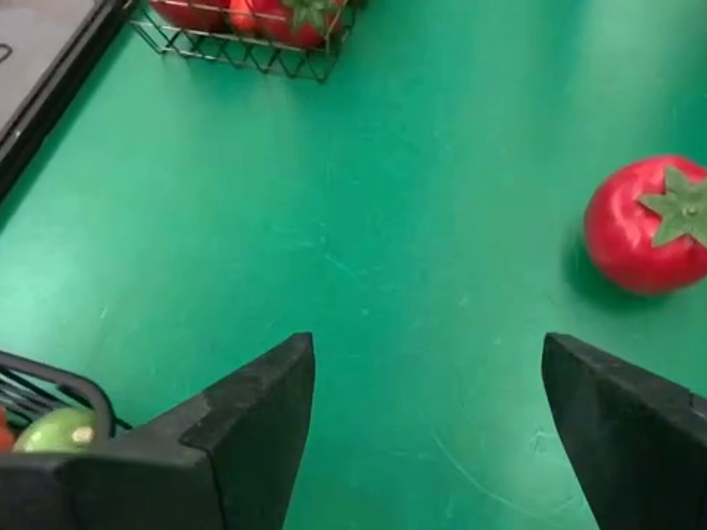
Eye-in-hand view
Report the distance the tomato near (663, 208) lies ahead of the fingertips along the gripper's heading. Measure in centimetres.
About 12.3 centimetres.
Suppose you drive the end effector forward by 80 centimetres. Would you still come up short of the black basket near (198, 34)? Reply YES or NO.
NO
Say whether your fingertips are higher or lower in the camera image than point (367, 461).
Higher.
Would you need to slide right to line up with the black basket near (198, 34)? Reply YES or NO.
NO
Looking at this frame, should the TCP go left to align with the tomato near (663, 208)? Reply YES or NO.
NO
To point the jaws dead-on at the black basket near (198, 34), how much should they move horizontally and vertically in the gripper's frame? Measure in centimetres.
Left: 17.4 centimetres / up: 10.7 centimetres.
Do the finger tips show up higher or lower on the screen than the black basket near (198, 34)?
Lower.
